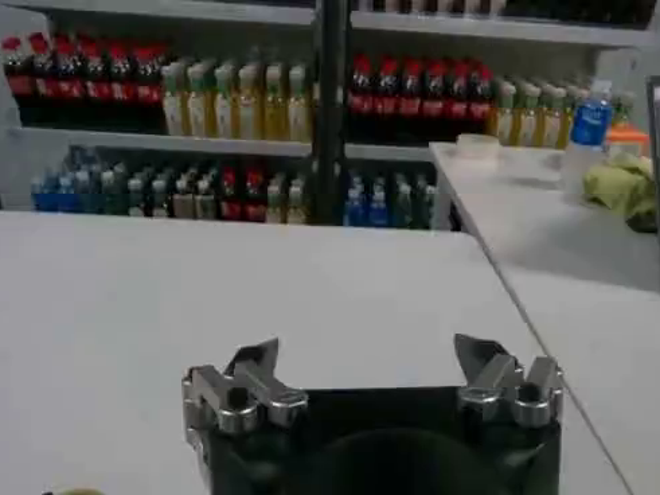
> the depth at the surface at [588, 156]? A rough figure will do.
approximately 32in
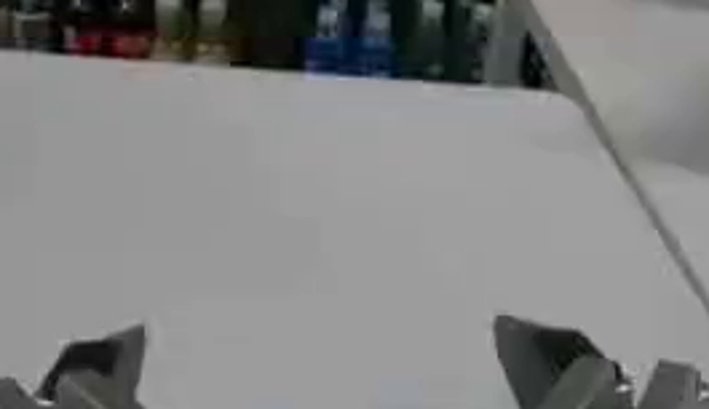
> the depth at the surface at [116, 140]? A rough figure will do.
approximately 21in
